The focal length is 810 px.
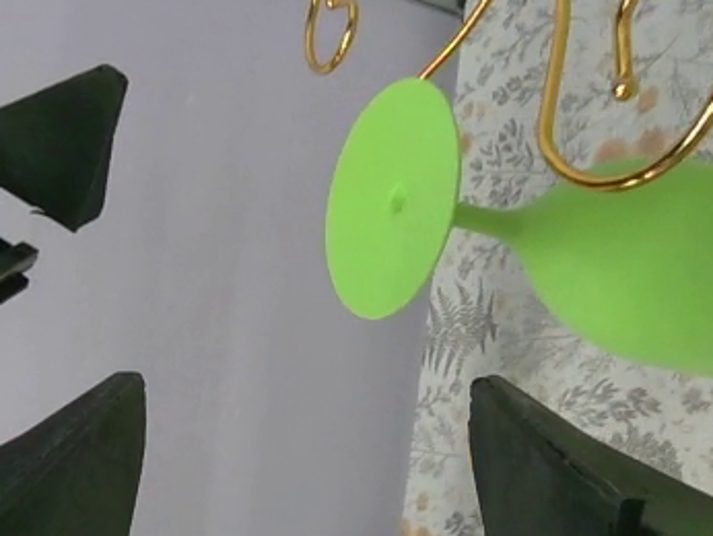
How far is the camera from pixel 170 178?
808mm

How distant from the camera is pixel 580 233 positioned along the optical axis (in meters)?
0.28

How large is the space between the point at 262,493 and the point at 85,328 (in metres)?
0.26

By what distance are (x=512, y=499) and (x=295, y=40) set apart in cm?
81.2

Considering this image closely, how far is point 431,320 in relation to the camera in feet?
2.82

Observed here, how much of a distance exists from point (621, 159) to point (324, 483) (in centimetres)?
46.1

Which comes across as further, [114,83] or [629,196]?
[114,83]

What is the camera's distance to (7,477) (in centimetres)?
9.3

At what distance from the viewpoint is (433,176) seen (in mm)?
233

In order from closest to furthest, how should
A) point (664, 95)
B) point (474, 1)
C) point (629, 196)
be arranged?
1. point (629, 196)
2. point (664, 95)
3. point (474, 1)

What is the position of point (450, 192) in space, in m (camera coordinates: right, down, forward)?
(0.025, -0.020, 0.221)

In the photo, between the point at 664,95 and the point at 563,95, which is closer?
the point at 664,95

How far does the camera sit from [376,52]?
0.92 meters

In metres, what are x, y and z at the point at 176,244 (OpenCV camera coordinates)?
(-0.183, -0.024, 0.810)

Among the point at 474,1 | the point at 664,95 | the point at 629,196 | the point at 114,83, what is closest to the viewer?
the point at 629,196

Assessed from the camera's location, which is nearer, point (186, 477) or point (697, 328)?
point (697, 328)

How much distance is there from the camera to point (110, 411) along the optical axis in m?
0.12

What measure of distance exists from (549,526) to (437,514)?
718 mm

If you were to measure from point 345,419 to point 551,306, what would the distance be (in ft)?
2.03

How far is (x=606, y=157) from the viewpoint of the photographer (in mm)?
669

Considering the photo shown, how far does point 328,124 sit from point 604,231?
64.4 centimetres

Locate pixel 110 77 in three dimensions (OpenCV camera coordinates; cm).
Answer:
(-9.7, -7.5, 31.4)

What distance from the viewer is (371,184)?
0.27m
